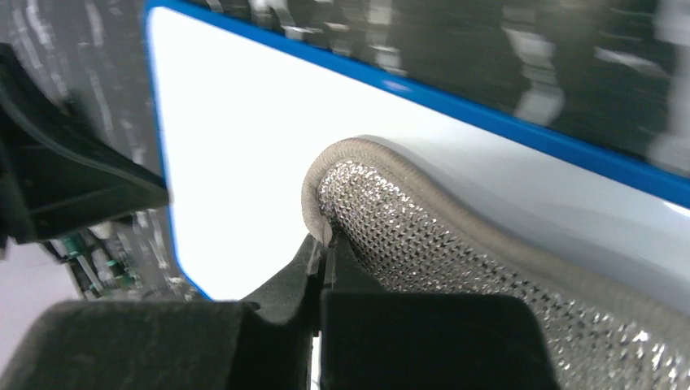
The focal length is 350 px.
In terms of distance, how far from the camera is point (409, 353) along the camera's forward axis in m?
0.030

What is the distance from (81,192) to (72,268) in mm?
538

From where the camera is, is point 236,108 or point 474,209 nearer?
point 474,209

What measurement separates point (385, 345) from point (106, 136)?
0.352 m

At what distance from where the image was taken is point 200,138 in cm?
20.7

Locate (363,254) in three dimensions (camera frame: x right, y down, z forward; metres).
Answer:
(0.006, 0.020, 0.126)

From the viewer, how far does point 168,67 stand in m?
0.203

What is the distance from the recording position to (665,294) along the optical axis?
9.3 centimetres

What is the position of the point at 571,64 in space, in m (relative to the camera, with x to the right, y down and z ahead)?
(0.057, -0.034, 0.088)

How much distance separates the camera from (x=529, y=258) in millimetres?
102

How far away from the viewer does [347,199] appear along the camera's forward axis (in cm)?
12.8

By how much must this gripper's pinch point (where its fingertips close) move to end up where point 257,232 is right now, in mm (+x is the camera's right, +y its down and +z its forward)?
(-43, 2, 55)

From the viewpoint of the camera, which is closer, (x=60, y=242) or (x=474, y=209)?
(x=474, y=209)

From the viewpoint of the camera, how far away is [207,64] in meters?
0.179

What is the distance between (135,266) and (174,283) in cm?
9.9

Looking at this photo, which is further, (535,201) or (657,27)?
(535,201)

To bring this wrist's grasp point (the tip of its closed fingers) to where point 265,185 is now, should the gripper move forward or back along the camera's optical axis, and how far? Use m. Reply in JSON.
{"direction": "forward", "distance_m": 0.035}

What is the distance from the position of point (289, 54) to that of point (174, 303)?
0.427 ft

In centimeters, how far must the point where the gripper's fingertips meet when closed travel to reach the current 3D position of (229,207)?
9.1

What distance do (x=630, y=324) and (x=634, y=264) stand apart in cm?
1.6

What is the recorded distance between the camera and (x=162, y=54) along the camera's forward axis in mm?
202

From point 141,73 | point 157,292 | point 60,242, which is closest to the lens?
point 141,73

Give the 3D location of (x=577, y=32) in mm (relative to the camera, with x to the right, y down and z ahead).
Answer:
(57, -41, 85)

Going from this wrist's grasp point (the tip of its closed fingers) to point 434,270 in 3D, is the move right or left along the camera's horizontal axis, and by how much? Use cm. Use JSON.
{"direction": "right", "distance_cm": 3.7}

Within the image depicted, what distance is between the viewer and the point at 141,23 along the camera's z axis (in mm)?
205

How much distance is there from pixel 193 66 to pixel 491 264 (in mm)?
175

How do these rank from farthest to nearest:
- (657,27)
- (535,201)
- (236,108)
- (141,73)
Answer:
(141,73)
(236,108)
(535,201)
(657,27)
